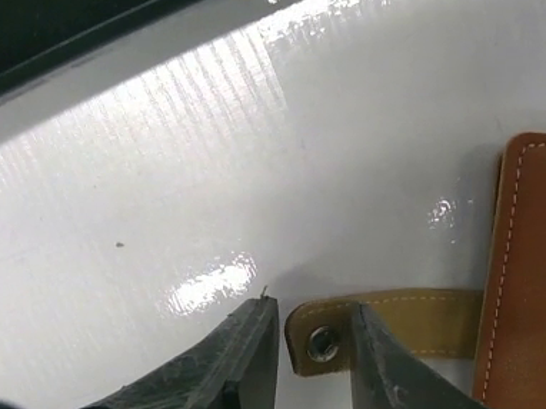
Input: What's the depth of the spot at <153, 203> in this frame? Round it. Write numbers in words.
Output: Sixteen centimetres.
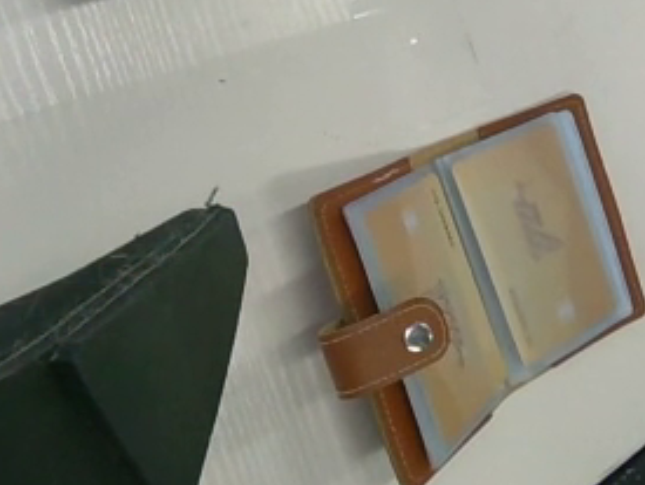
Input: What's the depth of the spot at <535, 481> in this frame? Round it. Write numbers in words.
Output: Thirty-eight centimetres.
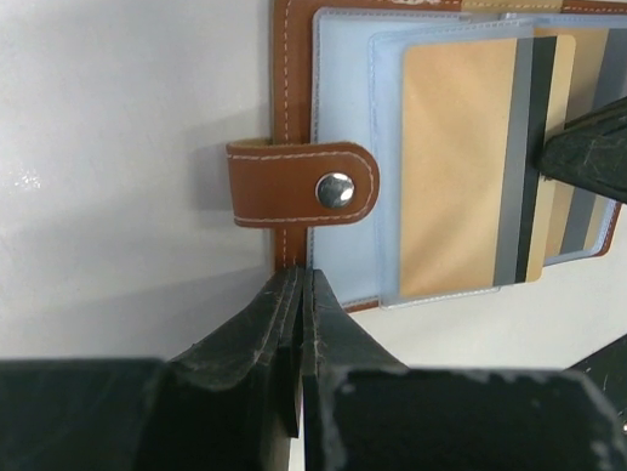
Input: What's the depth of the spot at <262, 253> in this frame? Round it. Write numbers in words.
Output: Fifteen centimetres.
